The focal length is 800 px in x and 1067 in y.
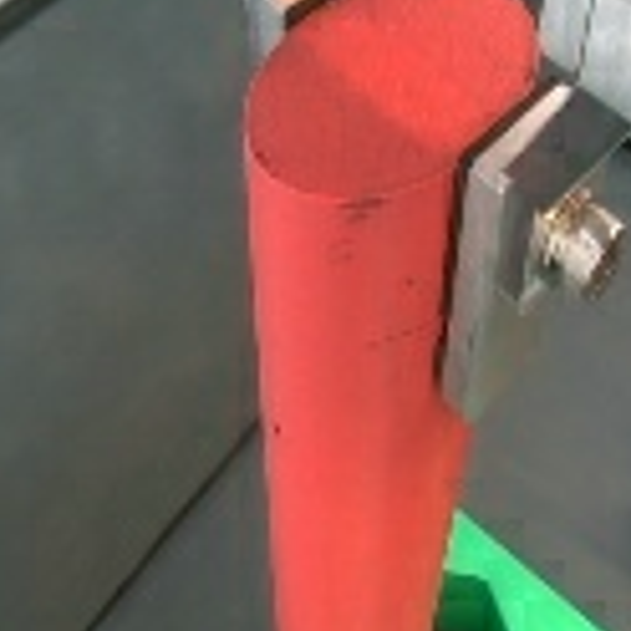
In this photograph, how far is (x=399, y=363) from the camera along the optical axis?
0.142 metres

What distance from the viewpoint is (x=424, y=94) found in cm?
13.3

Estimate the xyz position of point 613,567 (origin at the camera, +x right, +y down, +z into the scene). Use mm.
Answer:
(166, 105, 429)

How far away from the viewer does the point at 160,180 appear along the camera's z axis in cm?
46.7

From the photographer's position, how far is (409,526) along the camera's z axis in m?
0.169

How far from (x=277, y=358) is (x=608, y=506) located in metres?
0.361

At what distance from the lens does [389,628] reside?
0.188 meters

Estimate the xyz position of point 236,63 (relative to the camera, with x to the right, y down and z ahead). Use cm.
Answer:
(-4.7, -11.3, 50.2)

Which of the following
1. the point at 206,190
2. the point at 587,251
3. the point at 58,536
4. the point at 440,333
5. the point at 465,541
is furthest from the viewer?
the point at 206,190

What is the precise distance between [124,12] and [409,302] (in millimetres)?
374

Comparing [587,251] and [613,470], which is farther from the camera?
[613,470]

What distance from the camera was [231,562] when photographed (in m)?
0.443

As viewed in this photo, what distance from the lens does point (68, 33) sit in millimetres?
447

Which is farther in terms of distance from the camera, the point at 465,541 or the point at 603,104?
the point at 465,541

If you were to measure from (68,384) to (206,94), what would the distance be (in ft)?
0.505

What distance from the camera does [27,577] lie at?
0.406 meters

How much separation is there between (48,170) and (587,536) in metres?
0.331

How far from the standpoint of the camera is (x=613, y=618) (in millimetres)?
413

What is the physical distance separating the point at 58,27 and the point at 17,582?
22.0 centimetres

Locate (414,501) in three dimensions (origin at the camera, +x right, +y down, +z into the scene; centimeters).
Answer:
(2.1, 2.9, 16.5)

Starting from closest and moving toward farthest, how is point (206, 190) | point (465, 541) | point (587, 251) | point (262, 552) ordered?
point (587, 251)
point (465, 541)
point (262, 552)
point (206, 190)

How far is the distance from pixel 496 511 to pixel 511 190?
0.357 metres

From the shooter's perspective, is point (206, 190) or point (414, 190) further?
point (206, 190)
